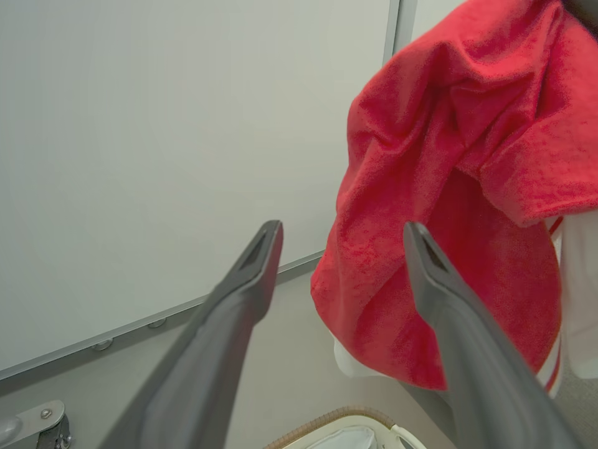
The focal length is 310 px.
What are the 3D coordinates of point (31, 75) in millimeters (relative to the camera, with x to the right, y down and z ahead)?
(-335, -187, 393)

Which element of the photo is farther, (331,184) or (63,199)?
(331,184)

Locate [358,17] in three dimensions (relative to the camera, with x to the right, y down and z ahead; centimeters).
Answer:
(11.9, -41.9, 57.8)

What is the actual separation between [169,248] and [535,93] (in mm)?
615

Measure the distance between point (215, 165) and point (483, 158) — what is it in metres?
0.523

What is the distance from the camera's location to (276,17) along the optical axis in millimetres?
504

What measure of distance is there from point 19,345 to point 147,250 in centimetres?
25.7

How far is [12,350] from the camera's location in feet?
1.789

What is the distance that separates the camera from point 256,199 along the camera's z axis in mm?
660

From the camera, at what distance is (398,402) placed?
56.6 centimetres

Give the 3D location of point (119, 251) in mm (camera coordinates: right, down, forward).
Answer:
(-311, 47, 563)

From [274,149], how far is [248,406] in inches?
19.47

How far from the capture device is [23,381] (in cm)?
61.9

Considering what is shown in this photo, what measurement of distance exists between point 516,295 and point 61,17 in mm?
548

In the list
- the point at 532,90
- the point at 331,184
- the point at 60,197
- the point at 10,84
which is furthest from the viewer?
the point at 331,184

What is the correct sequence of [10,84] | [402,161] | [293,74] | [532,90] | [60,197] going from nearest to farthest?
[532,90]
[402,161]
[10,84]
[60,197]
[293,74]

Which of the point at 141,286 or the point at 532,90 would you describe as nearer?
the point at 532,90

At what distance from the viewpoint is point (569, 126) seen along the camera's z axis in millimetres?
93

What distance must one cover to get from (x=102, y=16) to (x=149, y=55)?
0.068 meters

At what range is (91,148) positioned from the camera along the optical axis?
468 mm

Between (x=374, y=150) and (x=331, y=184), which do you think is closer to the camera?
(x=374, y=150)

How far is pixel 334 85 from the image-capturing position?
62.6 centimetres

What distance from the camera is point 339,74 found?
0.620 m
